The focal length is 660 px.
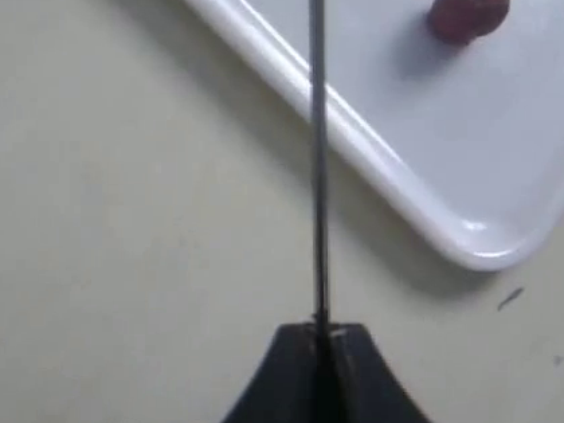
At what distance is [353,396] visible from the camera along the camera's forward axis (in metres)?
0.089

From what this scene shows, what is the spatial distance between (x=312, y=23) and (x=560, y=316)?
0.486 ft

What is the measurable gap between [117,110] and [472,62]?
13.5 centimetres

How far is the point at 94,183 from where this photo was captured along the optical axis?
0.206m

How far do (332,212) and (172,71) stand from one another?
2.82 inches

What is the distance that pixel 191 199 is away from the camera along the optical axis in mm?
215

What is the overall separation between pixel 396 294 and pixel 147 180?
0.095 metres

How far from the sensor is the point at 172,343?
0.209 meters

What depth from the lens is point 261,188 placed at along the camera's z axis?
0.223 m

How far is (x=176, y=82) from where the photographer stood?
218mm

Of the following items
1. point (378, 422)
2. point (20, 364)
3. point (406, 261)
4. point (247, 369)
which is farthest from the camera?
point (406, 261)

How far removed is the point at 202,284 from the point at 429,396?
91mm

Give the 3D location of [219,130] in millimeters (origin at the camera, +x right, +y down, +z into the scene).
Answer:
(-21, -27, 220)

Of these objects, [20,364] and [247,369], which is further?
[247,369]

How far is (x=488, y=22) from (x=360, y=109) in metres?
0.055

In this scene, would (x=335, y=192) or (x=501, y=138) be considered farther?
(x=501, y=138)

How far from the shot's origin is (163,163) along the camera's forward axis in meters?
0.214

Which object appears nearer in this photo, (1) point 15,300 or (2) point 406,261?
(1) point 15,300

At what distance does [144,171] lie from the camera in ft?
0.694

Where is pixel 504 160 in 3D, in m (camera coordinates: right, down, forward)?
(0.087, -0.020, 0.254)

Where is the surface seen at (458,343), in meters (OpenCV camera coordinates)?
(0.065, 0.048, 0.241)

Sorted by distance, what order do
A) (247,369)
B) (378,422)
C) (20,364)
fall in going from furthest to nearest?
1. (247,369)
2. (20,364)
3. (378,422)

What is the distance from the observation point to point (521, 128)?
0.846 feet
